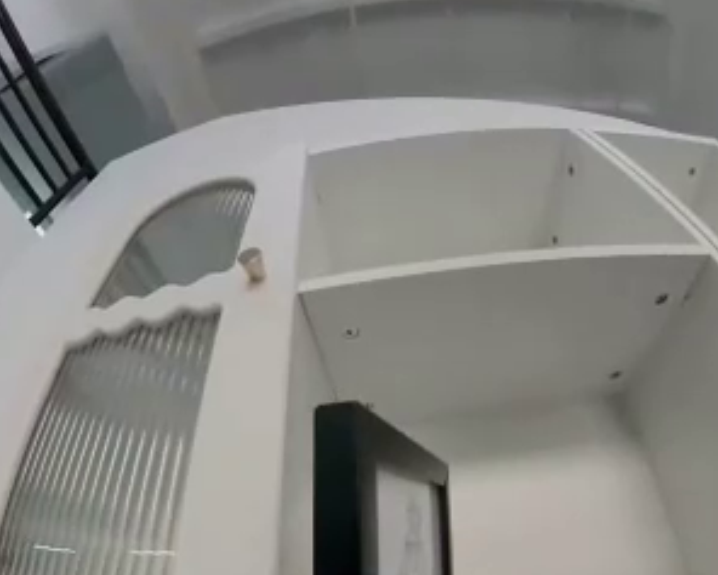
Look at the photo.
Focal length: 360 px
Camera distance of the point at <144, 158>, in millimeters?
1966 mm
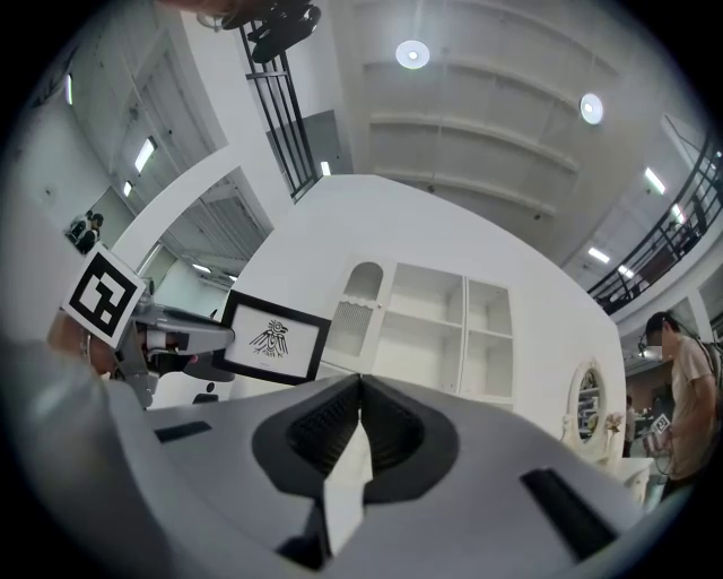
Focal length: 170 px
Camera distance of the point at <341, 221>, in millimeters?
1656 mm
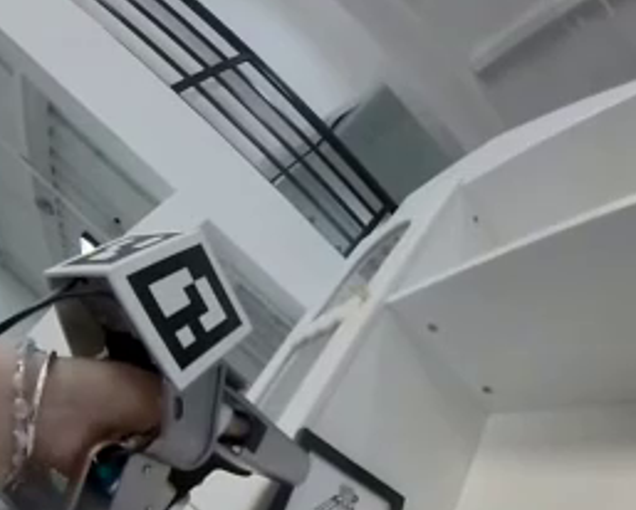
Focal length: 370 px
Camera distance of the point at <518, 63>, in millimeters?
3697 mm
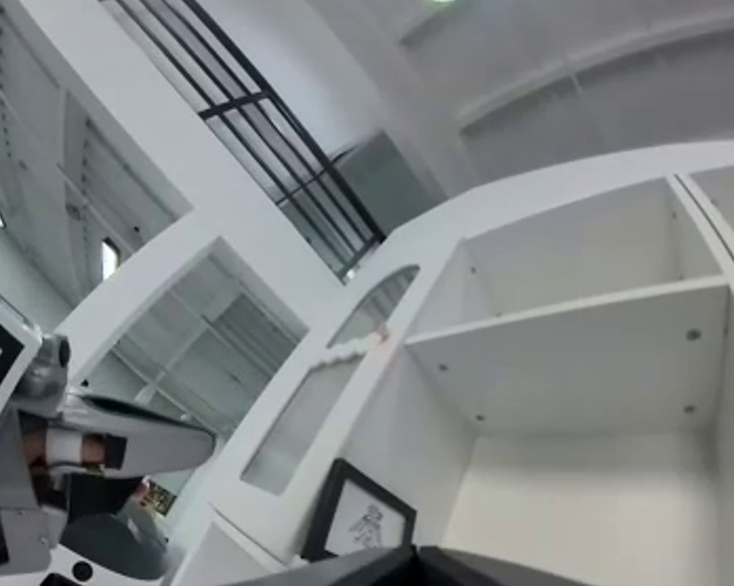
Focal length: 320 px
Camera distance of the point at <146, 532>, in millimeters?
702 mm
